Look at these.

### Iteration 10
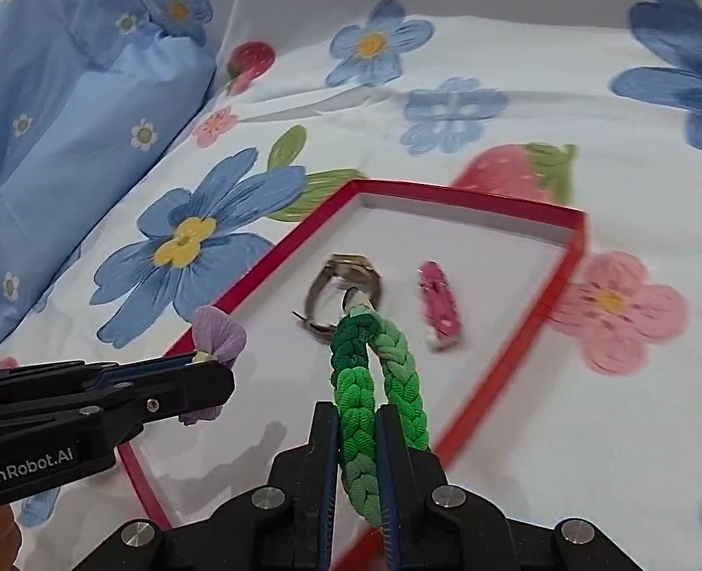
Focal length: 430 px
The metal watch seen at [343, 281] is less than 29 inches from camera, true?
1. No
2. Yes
2
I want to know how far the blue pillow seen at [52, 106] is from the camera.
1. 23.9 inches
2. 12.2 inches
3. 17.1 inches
1

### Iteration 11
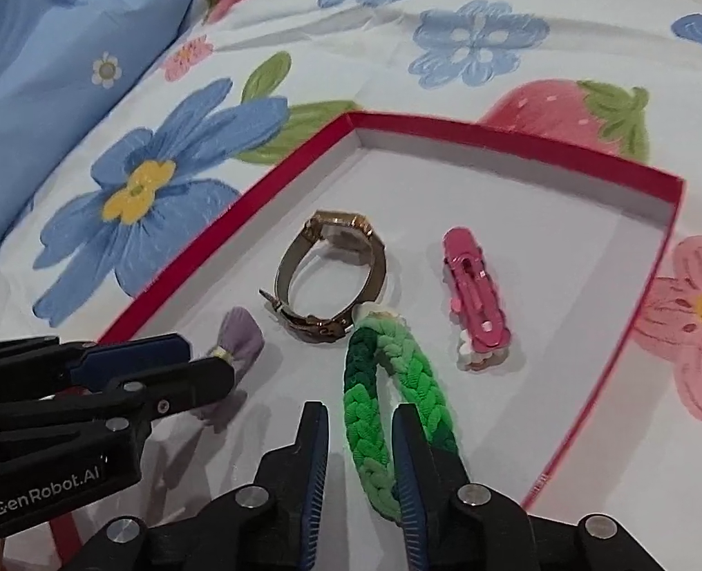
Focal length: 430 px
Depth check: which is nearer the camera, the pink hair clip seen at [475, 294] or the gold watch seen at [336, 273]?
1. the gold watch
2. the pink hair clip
2
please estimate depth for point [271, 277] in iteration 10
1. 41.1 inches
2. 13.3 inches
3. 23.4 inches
2
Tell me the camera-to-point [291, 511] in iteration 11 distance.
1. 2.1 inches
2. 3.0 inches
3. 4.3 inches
2
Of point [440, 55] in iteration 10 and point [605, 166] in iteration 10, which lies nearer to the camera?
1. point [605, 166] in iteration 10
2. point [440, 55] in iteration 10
1
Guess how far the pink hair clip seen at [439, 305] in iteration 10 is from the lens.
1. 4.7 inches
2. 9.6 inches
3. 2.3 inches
2
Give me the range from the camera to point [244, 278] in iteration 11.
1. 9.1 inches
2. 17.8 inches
1
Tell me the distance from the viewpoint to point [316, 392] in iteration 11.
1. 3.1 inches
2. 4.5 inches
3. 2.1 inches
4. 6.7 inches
4
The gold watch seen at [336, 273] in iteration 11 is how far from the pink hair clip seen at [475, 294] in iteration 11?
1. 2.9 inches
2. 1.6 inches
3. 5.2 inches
1
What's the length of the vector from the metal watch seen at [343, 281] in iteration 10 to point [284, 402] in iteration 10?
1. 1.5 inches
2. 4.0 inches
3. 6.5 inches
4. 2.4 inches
2
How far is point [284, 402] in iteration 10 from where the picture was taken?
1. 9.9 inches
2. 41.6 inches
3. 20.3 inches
1
